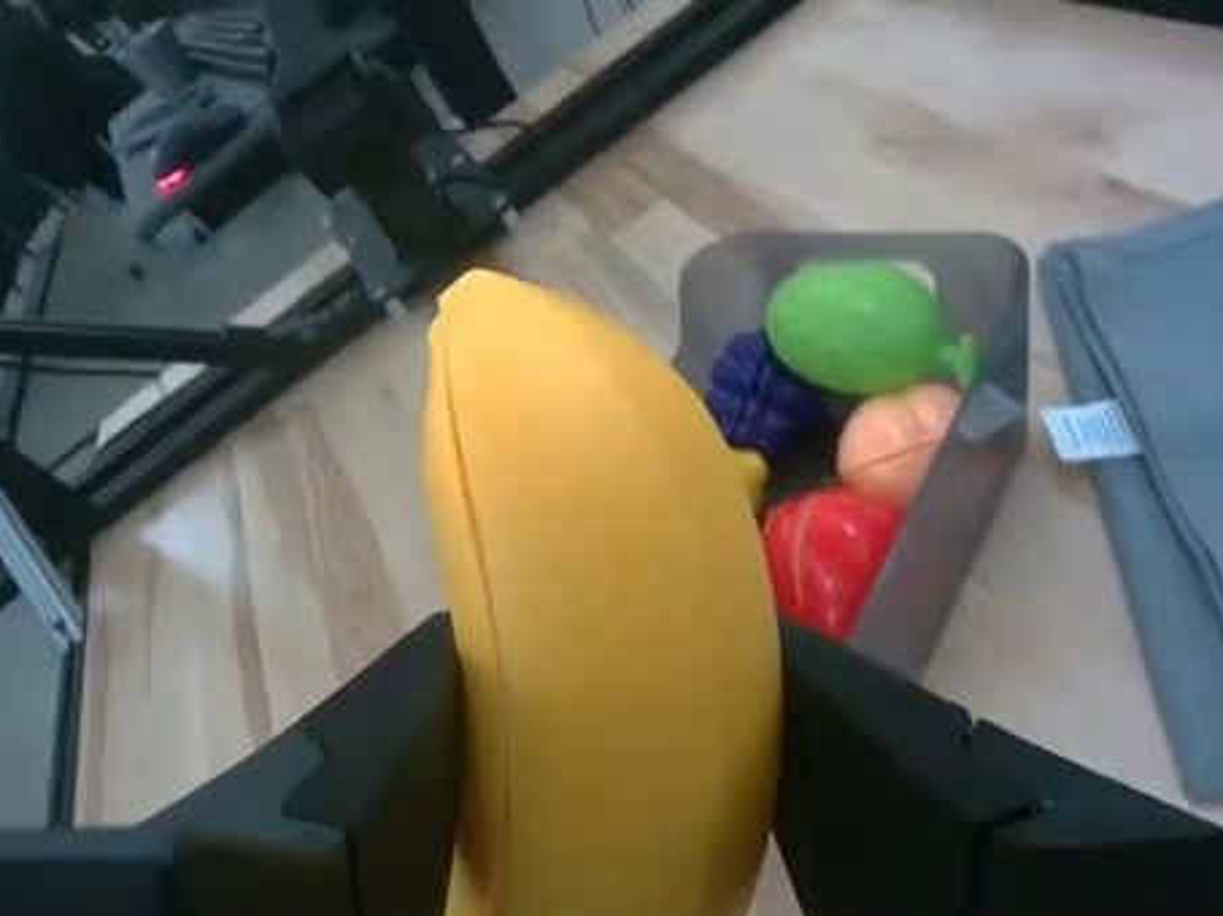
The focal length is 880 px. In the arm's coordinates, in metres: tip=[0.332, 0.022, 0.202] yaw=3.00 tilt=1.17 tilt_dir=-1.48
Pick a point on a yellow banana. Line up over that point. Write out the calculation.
Yellow banana: at (600, 679)
Spot straight below the gripper: (606, 638)
Offset right in the picture ≈ 0.008 m
Offset up in the picture ≈ -0.019 m
Picture right, in the arm's axes = (cos(yaw), sin(yaw)) = (cos(3.00), sin(3.00)) = (-0.990, 0.141)
Picture up, in the arm's axes = (-sin(yaw), cos(yaw)) = (-0.141, -0.990)
Move = offset right × picture right + offset up × picture up = 0.008 × (-0.990, 0.141) + (-0.019) × (-0.141, -0.990) = (-0.005, 0.020) m
Goal = tip + move = (0.332, 0.022) + (-0.005, 0.020) = (0.327, 0.042) m
Distance to move = √((-0.005)² + 0.020²) = 0.021 m
Lined up already (within 0.02 m)? 0.021 ≥ 0.02, so no
